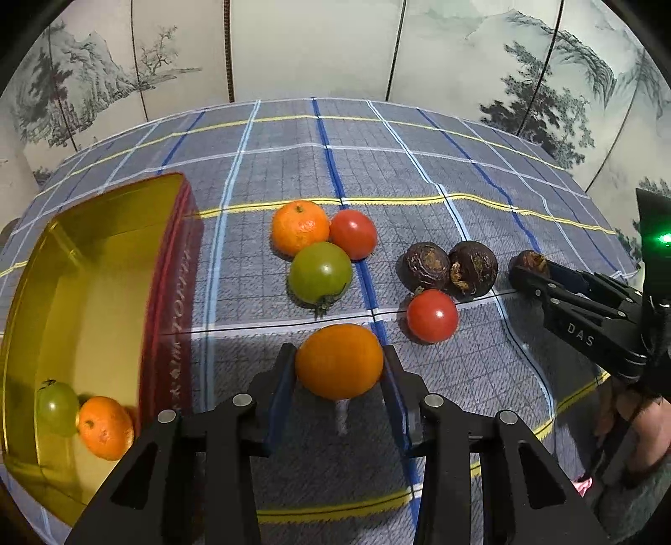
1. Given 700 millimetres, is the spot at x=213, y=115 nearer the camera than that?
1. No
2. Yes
2
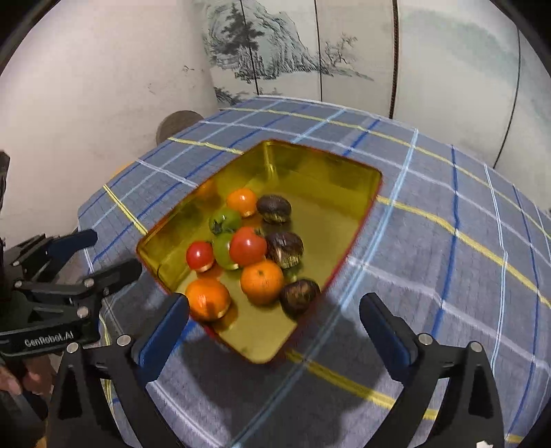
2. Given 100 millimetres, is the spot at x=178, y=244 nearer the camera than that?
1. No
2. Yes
1
